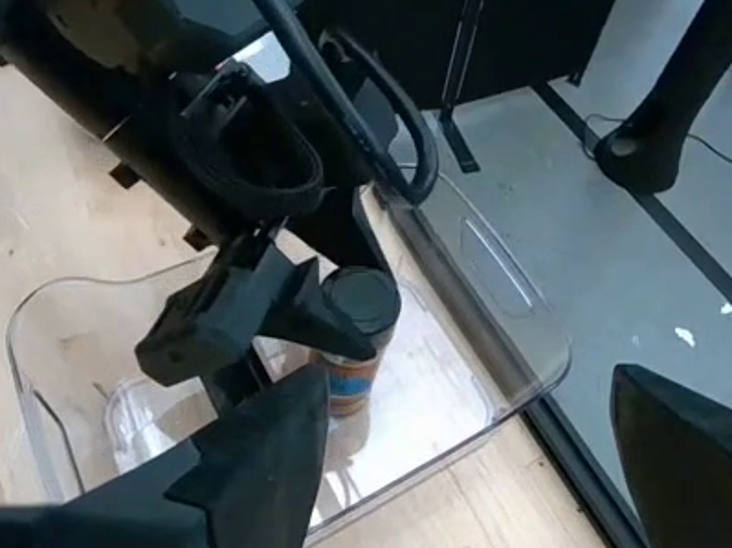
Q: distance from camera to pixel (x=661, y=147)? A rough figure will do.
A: 1.63 metres.
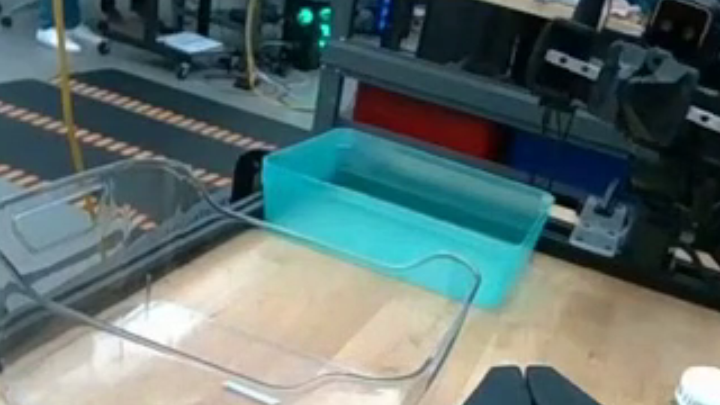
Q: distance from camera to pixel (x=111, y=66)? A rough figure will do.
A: 4.42 metres.
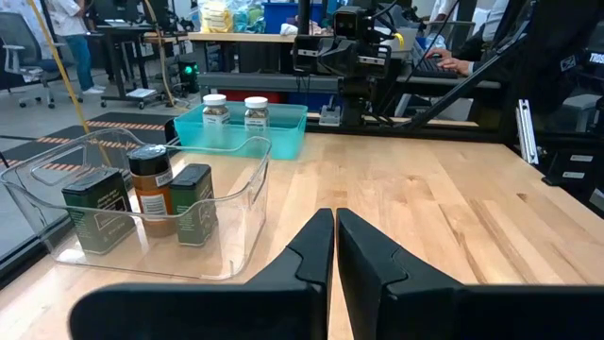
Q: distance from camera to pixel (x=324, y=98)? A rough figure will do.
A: 2.38 metres.
